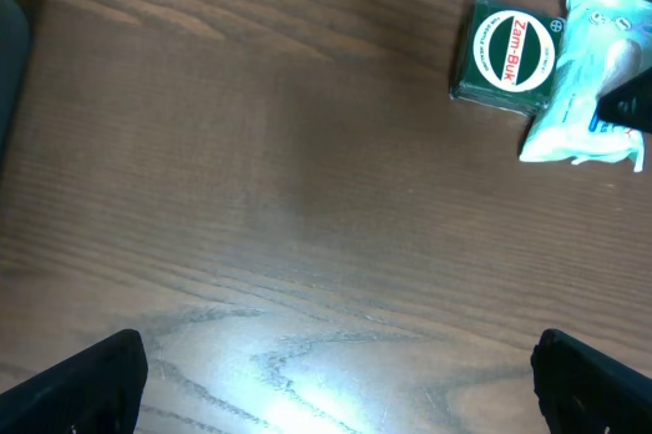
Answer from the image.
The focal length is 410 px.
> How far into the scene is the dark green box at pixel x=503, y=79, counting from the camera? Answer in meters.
0.265 meters
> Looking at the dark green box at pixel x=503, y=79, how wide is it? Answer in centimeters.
6.3 centimeters
